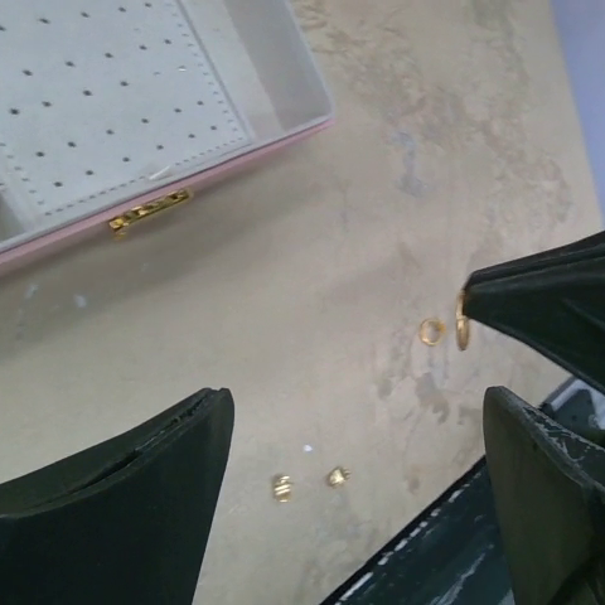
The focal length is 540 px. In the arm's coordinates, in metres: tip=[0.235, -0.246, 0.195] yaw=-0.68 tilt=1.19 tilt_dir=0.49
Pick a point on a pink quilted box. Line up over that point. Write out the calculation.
Pink quilted box: pixel (47, 116)
Spot straight below the gripper: (116, 404)
Offset right in the picture: about -0.061 m
Offset up in the picture: about 0.104 m
Picture right, in the arm's axes = (cos(yaw), sin(yaw)) = (cos(-0.68), sin(-0.68)) = (0.778, -0.629)
Picture up, in the arm's axes = (-sin(yaw), cos(yaw)) = (0.629, 0.778)
Move = offset right * picture right + offset up * picture up = -0.061 * (0.778, -0.629) + 0.104 * (0.629, 0.778) = (0.018, 0.119) m
Goal = tip + move = (0.235, -0.246) + (0.018, 0.119) = (0.253, -0.127) m
Length of the move = sqrt(0.018^2 + 0.119^2) = 0.120 m
Lined up to begin with (within 0.02 m)? 0.120 >= 0.02, so no
